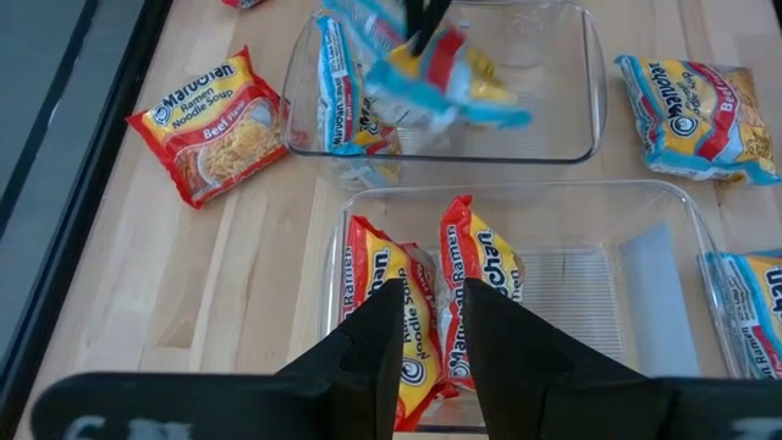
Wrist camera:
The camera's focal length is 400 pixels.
Is the fingertip distance to the yellow Maruchan packet seen at (693, 98) shorter than 20 centimetres? Answer in JSON.
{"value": false}
